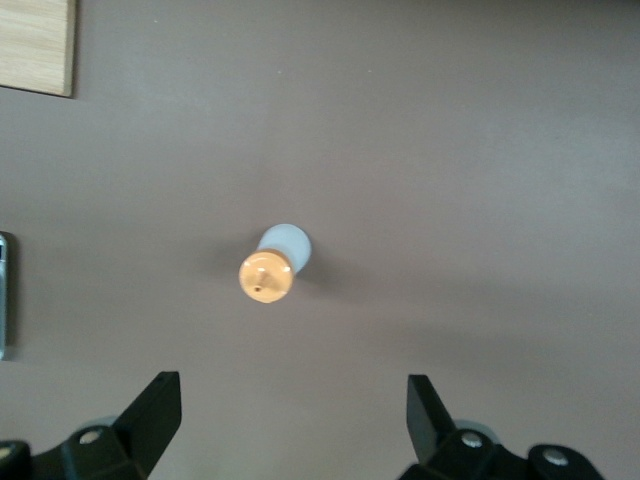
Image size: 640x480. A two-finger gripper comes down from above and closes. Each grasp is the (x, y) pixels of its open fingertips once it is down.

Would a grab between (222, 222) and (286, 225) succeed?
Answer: No

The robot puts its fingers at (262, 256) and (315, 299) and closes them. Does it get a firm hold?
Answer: No

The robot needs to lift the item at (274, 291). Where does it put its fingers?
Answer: [[242, 250], [298, 290]]

